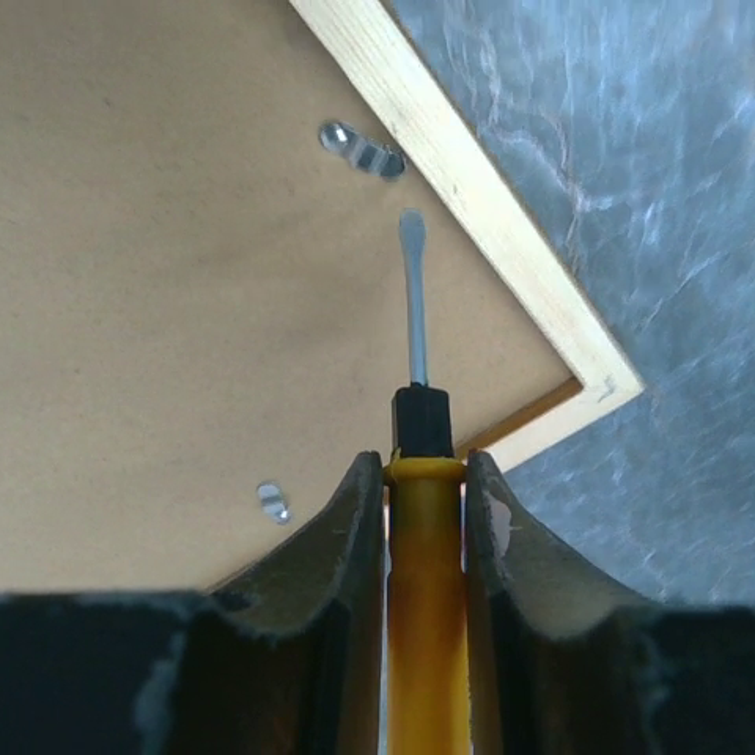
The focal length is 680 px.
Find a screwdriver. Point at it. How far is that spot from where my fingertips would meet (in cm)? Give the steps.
Where the fingertips would meet: at (426, 465), depth ≈ 14.9 cm
Screwdriver: at (427, 585), depth ≈ 11.8 cm
Forward = object depth - fingertip depth = 11.8 - 14.9 = -3.1 cm
Right of the fingertips ≈ 0.0 cm
Down from the fingertips ≈ 1.7 cm
Distance = √(forward² + right² + down²) = √((-3.1)² + 0.0² + 1.7²) = 3.5 cm
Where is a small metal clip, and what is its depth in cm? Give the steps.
Location: (376, 158)
Opposite edges: (319, 129), (402, 172)
Apparent size = √((402 - 319)² + (172 - 129)²) = 93 px
Physical size ≈ 2.3 cm
Depth = focal length × physical size / apparent size = 680 × 2.3 / 93 = 16.8 cm
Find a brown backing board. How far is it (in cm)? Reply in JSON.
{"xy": [84, 299], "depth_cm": 18.4}
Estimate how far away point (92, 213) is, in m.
0.170
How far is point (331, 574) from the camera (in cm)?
8.2
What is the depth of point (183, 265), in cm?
18.2
